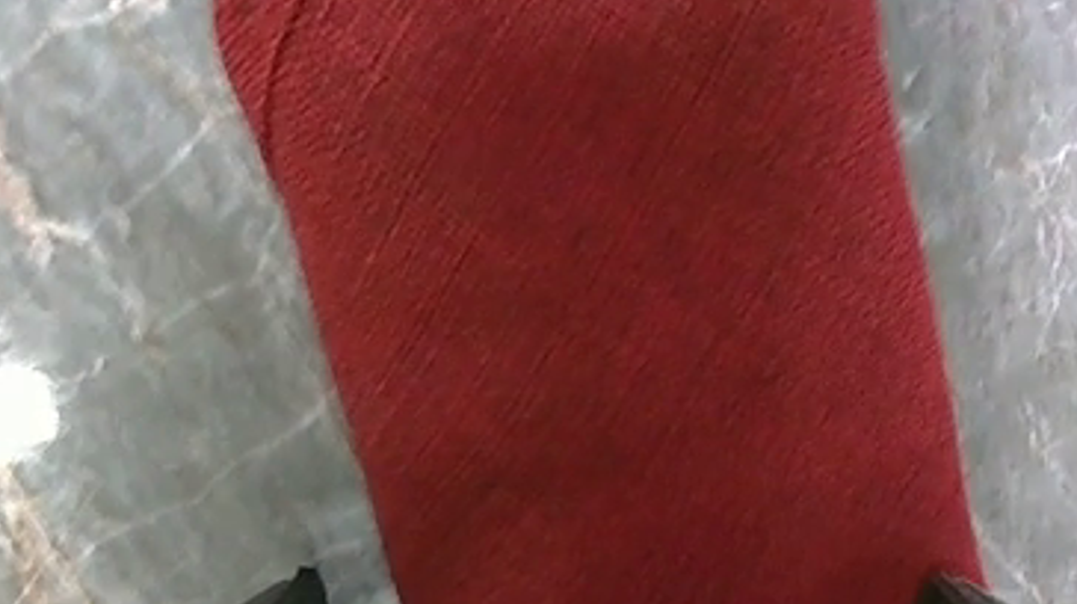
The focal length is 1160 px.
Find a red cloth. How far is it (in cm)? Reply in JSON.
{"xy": [551, 54], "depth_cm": 12.7}
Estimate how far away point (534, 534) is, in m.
0.144
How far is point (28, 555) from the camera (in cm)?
14.2
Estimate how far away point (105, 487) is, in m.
0.141
